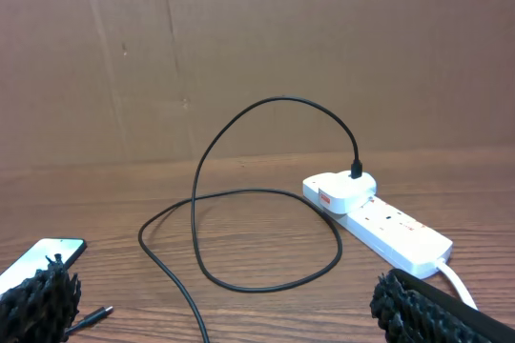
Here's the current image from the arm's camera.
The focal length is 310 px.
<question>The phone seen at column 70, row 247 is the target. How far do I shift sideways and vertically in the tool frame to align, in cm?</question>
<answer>left by 21.8 centimeters / down by 19.1 centimeters</answer>
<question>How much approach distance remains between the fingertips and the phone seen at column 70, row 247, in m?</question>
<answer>0.255 meters</answer>
